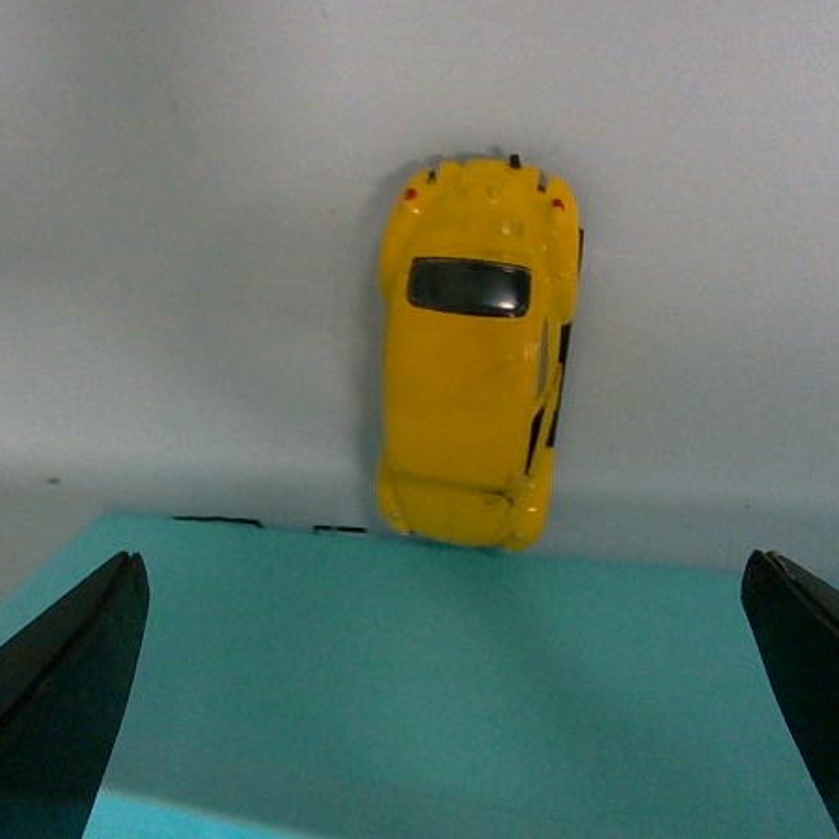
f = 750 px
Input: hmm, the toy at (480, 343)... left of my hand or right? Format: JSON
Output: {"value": "right"}
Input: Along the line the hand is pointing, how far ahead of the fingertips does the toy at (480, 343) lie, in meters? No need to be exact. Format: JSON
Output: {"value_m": 0.07}
